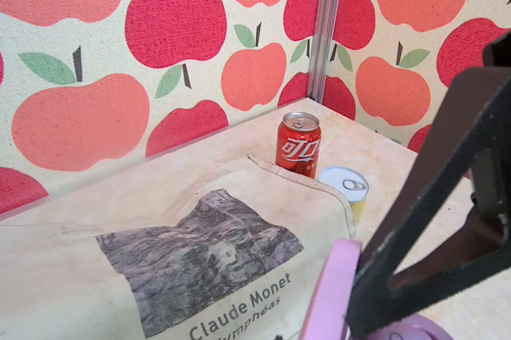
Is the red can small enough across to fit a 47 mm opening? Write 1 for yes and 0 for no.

0

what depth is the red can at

Roughly 486 mm

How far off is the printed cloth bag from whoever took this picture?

Roughly 266 mm

